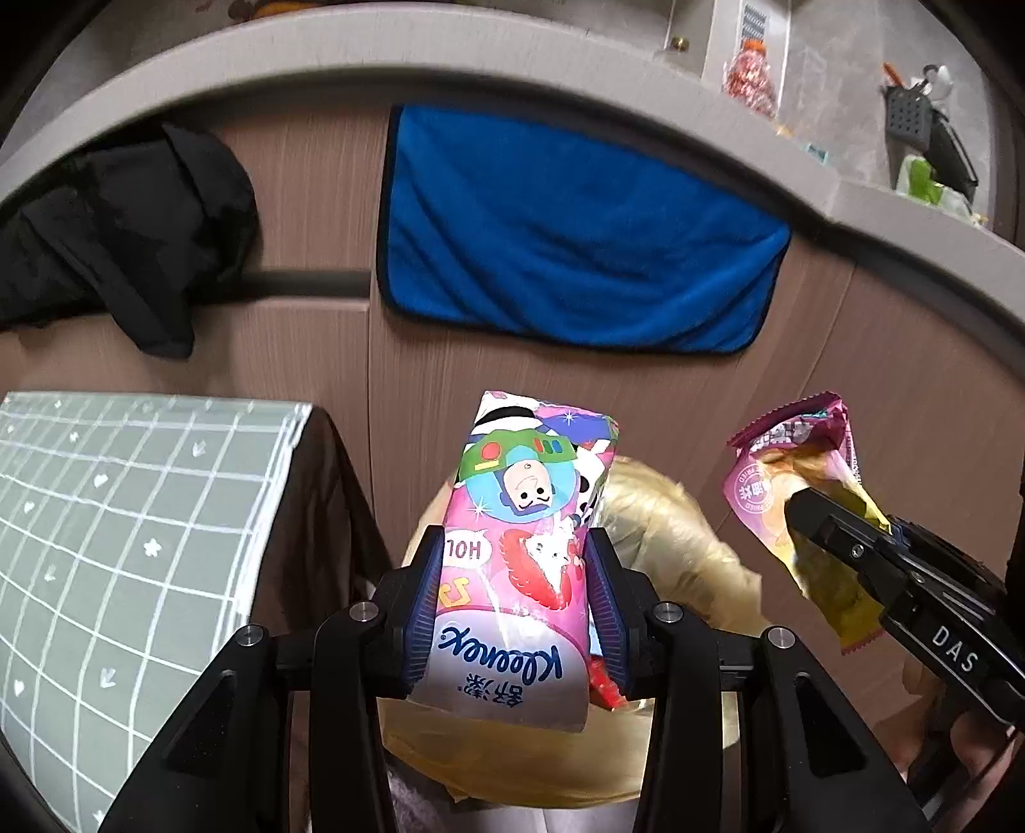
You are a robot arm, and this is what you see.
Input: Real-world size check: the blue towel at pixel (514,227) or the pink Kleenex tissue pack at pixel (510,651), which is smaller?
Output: pink Kleenex tissue pack
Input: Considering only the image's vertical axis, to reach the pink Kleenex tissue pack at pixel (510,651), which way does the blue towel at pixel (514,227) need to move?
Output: down
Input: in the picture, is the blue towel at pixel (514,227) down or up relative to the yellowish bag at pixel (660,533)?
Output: up
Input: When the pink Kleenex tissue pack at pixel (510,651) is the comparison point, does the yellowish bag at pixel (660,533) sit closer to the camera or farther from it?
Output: farther
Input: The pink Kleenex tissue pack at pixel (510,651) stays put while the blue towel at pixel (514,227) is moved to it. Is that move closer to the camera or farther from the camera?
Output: closer
